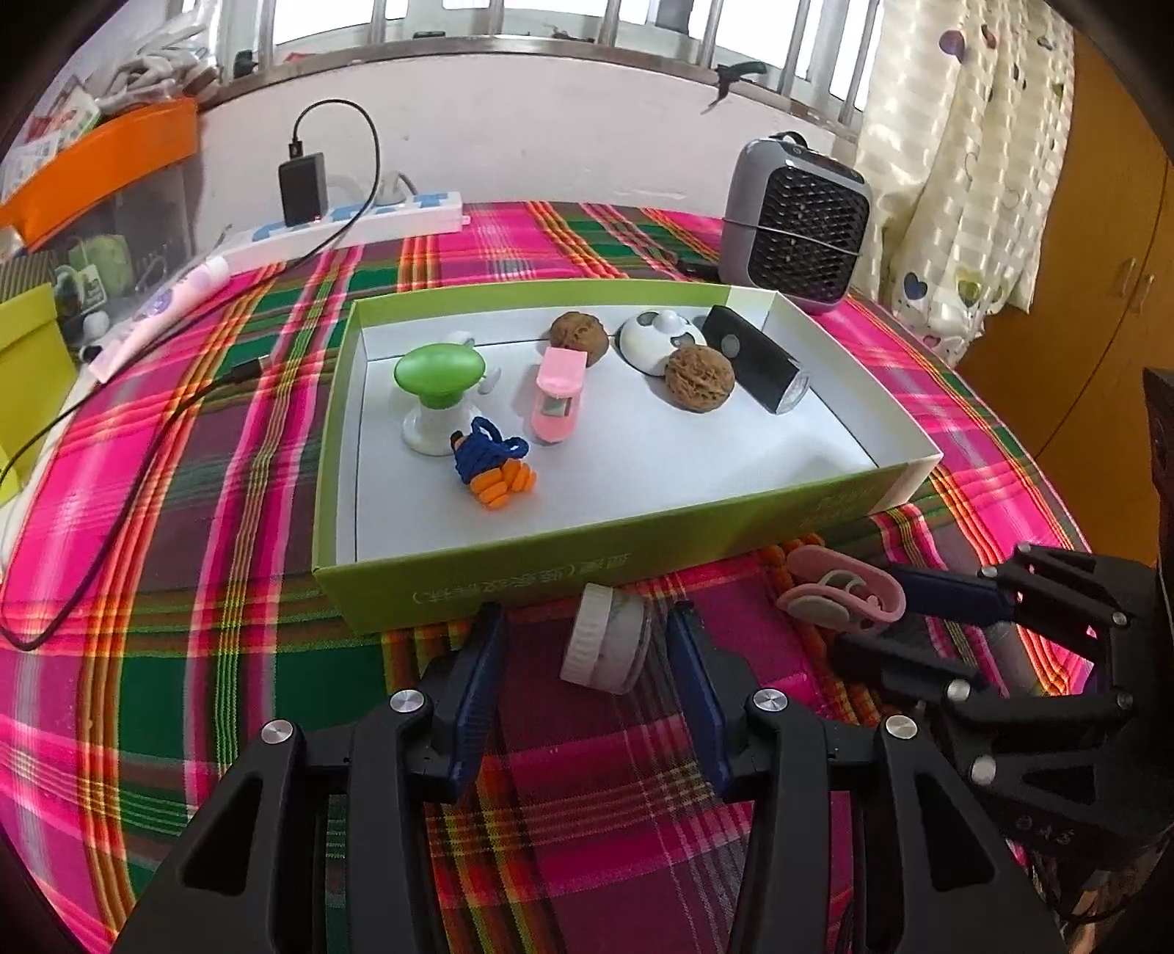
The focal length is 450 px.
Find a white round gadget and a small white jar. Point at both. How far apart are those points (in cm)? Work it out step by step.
White round gadget: pixel (655, 340), depth ≈ 20.8 cm
Small white jar: pixel (607, 644), depth ≈ 10.2 cm
Gap in the image plane ≈ 11.5 cm
Depth gap = 20.8 - 10.2 = 10.6 cm
Total distance = √(gap in the image plane² + depth gap²) = √(11.5² + 10.6²) = 15.6 cm
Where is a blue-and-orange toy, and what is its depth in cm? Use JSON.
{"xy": [490, 463], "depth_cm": 14.3}
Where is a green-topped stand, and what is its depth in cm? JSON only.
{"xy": [439, 375], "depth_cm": 14.6}
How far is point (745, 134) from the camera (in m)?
0.452
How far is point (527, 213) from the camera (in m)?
0.395
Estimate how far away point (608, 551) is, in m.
0.118
